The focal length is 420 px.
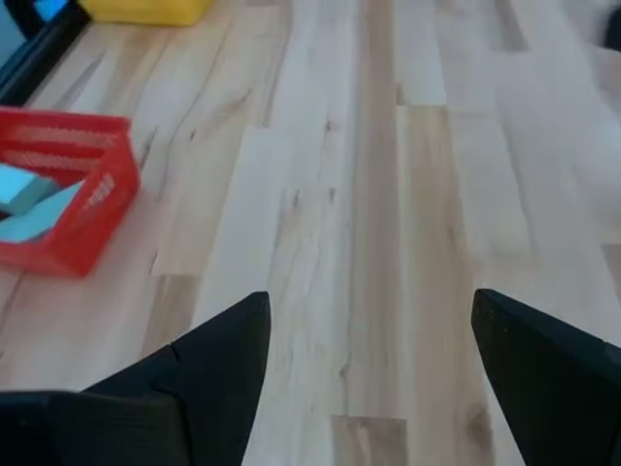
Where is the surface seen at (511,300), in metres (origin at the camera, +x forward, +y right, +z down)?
(0.095, 0.047, 0.016)

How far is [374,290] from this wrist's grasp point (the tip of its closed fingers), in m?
0.161

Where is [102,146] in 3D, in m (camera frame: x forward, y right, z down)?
(0.319, -0.154, -0.064)

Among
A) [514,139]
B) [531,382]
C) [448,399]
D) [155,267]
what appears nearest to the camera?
[531,382]

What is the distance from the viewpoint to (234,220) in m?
0.311

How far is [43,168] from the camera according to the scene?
1.148 feet

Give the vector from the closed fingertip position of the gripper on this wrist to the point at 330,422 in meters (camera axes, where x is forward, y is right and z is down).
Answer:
(0.115, -0.005, 0.082)

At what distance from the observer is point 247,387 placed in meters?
0.088

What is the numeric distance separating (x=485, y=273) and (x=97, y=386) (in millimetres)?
249

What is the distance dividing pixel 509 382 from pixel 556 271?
0.691 feet

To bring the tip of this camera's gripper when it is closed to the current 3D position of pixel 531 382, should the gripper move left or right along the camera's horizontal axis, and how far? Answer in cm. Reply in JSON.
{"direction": "right", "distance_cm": 2.6}

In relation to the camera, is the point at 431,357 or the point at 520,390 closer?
the point at 520,390

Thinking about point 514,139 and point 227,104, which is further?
point 227,104

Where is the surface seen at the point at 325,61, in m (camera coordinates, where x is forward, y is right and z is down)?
(0.419, 0.015, -0.171)

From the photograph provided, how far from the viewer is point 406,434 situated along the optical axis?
0.216 metres

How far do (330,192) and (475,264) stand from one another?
117 millimetres

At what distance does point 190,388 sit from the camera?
0.063 metres

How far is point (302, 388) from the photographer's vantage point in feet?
0.773

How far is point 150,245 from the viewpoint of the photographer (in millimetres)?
306

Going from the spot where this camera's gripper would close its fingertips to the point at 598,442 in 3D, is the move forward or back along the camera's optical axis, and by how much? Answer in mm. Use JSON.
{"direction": "back", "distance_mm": 48}

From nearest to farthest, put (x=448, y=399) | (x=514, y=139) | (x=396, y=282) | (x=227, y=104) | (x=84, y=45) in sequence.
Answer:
(x=448, y=399), (x=396, y=282), (x=514, y=139), (x=227, y=104), (x=84, y=45)

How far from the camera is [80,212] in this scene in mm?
271

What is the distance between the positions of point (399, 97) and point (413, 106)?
18 millimetres

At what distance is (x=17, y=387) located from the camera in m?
0.254

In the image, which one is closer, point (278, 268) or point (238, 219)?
point (278, 268)

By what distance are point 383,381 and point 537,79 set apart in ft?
1.030

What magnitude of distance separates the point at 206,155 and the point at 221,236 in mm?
86
